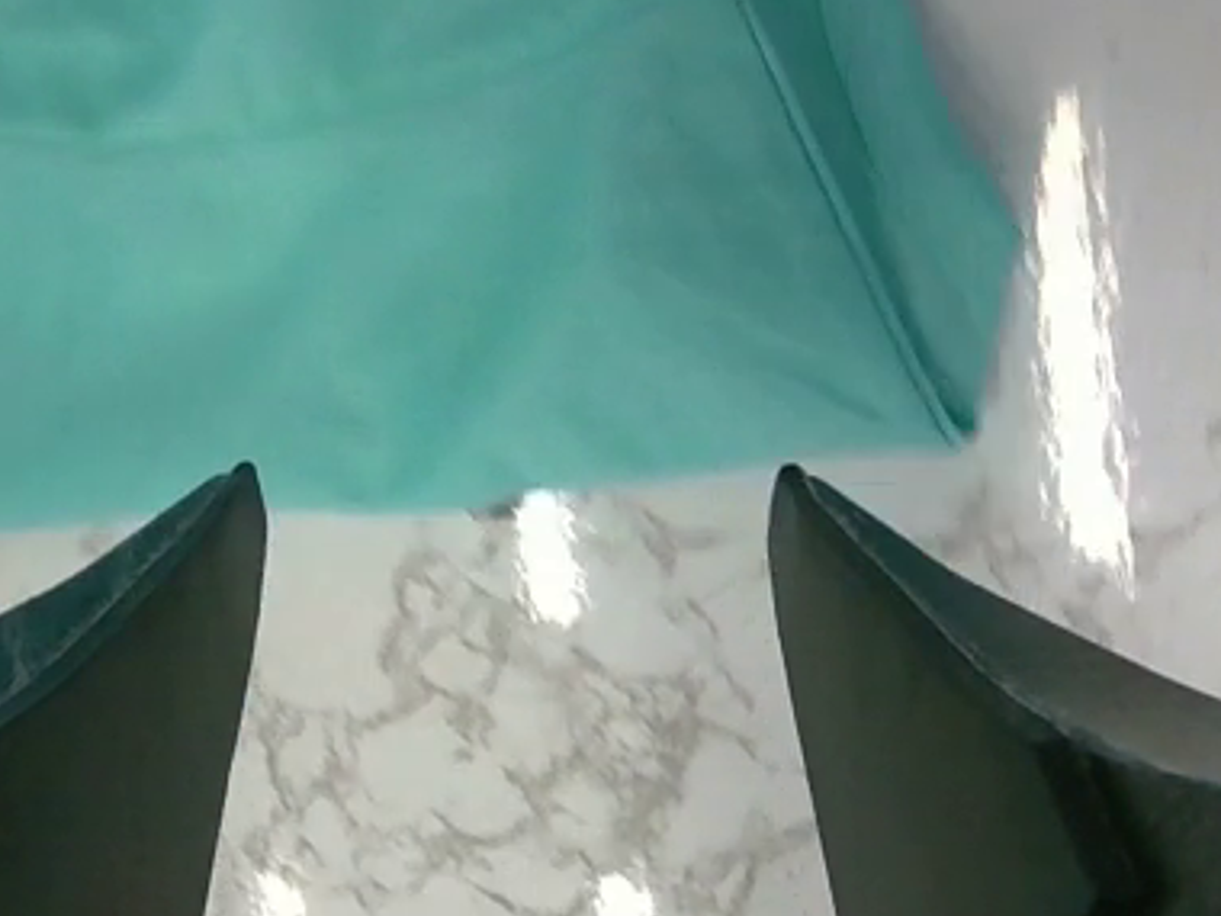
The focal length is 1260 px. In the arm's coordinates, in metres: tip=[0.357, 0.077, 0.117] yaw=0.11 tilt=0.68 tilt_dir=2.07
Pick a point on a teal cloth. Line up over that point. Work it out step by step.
Teal cloth: pixel (348, 56)
Spot straight below the gripper: (663, 323)
Gap right in the picture: about -0.061 m
Gap up in the picture: about 0.049 m
Picture right, in the arm's axes = (cos(yaw), sin(yaw)) = (cos(0.11), sin(0.11)) = (0.994, 0.110)
Picture up, in the arm's axes = (-sin(yaw), cos(yaw)) = (-0.110, 0.994)
Move = gap right * picture right + gap up * picture up = -0.061 * (0.994, 0.110) + 0.049 * (-0.110, 0.994) = (-0.066, 0.042) m
Goal = tip + move = (0.357, 0.077) + (-0.066, 0.042) = (0.291, 0.119) m
Distance to move = sqrt((-0.066)^2 + 0.042^2) = 0.078 m
Lined up already (within 0.02 m)? 0.078 >= 0.02, so no
